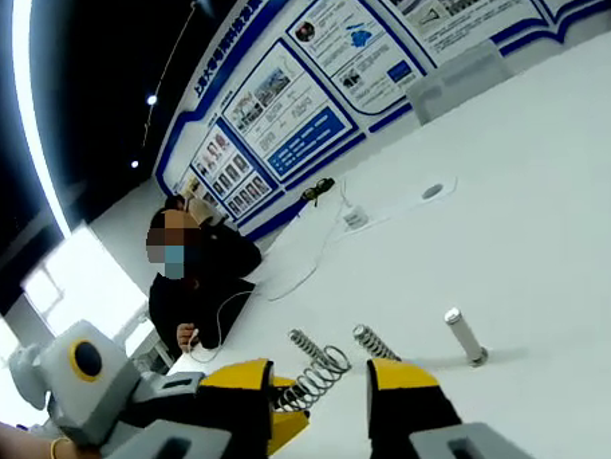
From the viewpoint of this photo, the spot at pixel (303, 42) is 2.0 meters away.
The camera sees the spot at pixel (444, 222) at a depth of 0.4 meters.
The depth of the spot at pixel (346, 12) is 1.7 meters.
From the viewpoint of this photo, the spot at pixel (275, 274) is 0.7 meters away.
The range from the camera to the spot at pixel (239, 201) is 3.8 meters.
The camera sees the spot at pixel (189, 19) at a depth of 2.0 meters.
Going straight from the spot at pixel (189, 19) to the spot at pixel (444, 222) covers 3.0 meters.
